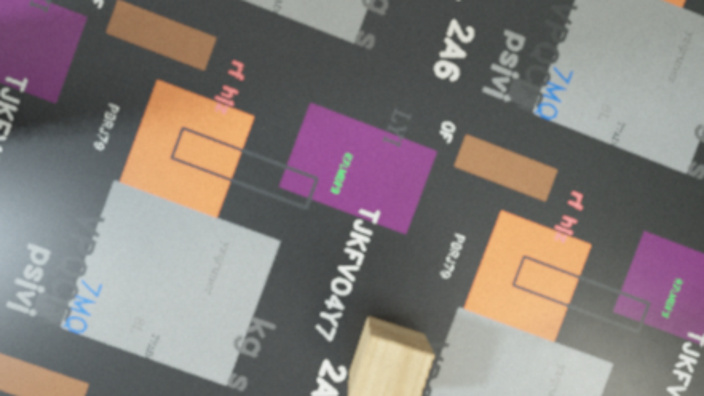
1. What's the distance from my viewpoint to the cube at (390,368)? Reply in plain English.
Roughly 21.7 cm from the viewpoint.
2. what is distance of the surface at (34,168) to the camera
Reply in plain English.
25.7 cm or so.
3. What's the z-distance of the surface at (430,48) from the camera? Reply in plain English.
25.3 cm.
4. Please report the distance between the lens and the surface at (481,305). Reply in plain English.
About 25.2 cm.
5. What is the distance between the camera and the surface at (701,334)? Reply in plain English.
Its depth is about 24.9 cm.
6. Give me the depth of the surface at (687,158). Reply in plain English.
Approximately 25.0 cm.
